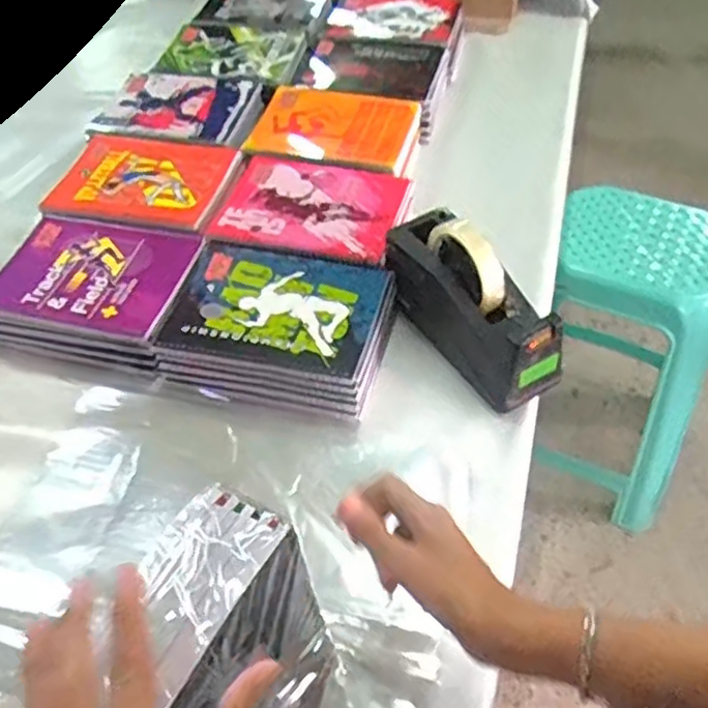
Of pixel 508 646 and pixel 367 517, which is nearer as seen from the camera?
pixel 508 646

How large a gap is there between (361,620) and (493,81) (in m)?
0.76

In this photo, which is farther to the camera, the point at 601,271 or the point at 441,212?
the point at 601,271

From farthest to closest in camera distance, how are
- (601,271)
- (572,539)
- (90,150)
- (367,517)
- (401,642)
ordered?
1. (572,539)
2. (601,271)
3. (90,150)
4. (401,642)
5. (367,517)

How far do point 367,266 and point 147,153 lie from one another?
0.33 m

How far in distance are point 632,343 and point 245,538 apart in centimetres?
127.8

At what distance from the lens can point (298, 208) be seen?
2.484 feet

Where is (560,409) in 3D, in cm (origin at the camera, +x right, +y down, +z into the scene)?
(45.7, 12.2, 154.1)

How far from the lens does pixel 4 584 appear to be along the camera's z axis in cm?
55.4

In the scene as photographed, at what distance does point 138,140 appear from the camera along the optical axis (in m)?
0.85

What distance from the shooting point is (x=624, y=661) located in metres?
0.37

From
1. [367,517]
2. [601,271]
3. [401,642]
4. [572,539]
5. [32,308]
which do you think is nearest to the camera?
[367,517]

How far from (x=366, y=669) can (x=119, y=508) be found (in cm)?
25.0

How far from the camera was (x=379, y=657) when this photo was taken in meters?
0.52

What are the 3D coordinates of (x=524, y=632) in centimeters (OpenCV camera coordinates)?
(9.4, 15.4, 38.5)

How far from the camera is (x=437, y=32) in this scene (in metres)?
0.99

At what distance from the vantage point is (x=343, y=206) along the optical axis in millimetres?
754

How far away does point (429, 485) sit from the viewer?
617 mm

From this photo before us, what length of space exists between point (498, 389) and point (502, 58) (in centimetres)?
60.1

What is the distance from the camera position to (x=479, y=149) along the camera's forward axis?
88.5cm

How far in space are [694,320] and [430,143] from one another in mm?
509

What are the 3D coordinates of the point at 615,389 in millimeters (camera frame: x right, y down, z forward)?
(585, 80, 1559)

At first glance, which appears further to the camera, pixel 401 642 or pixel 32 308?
pixel 32 308
